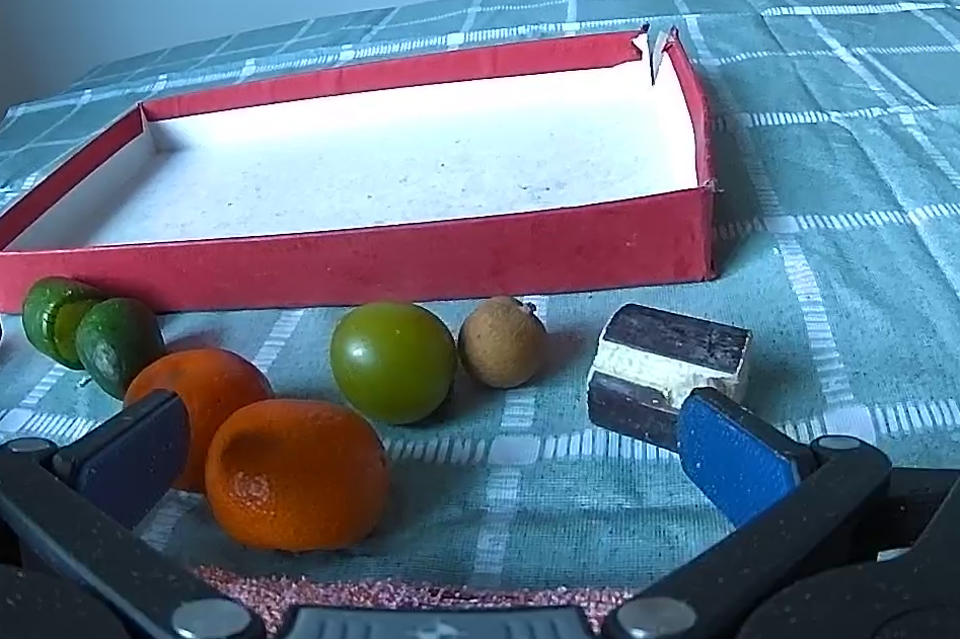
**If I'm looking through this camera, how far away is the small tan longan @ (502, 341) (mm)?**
Approx. 207 millimetres.

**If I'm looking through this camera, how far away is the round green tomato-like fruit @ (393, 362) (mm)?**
Approx. 198 millimetres.

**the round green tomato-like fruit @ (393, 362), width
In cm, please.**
Approx. 3.5 centimetres.

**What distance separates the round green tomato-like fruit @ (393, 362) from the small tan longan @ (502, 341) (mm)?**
Approx. 31 millimetres.

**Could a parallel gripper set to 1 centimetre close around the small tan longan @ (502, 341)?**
Nope.

